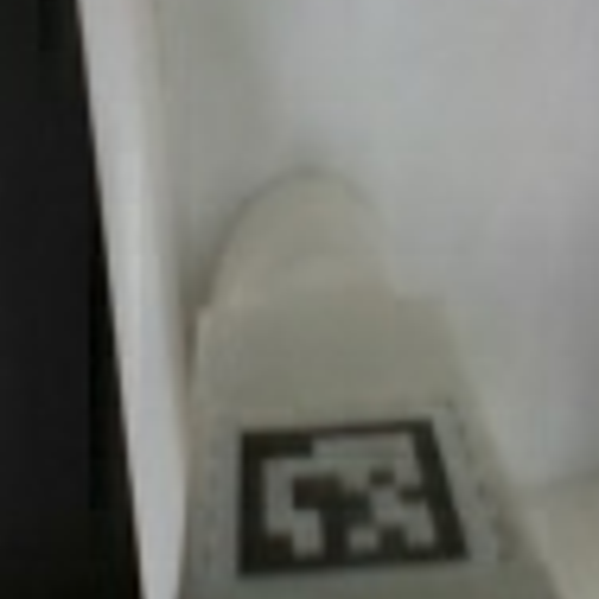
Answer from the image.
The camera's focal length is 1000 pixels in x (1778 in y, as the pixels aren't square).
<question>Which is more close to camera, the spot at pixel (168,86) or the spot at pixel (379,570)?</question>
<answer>The spot at pixel (379,570)</answer>
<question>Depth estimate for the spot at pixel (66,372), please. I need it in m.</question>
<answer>~0.159 m</answer>
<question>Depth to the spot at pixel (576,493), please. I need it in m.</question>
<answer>~0.163 m</answer>
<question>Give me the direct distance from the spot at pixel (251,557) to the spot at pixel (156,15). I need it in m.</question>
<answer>~0.077 m</answer>
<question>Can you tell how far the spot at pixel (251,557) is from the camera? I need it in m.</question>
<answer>~0.079 m</answer>
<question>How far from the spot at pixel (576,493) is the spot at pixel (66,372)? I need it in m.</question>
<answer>~0.083 m</answer>
